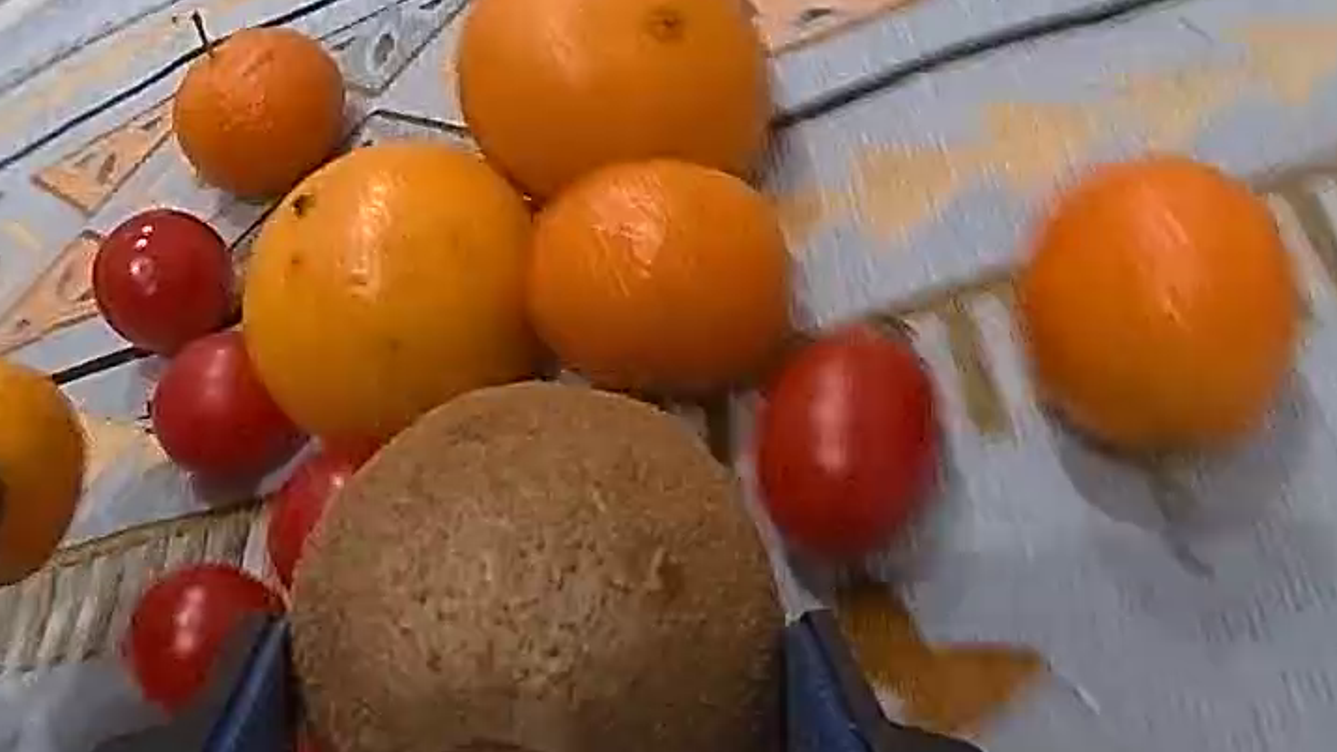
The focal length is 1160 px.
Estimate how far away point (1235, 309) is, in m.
0.121
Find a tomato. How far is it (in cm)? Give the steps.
Position in the image: (848, 419)
Edges: (847, 330), (847, 556)
Size in pixels = 556 - 330 = 226 px
Real size ≈ 3.1 cm
Distance from the camera = focal length * real size / size in pixels = 1160 * 3.1 / 226 = 15.9 cm
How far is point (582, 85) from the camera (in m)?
0.193
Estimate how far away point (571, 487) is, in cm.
11.3
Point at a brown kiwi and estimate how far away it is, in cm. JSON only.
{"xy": [535, 614], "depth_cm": 10.5}
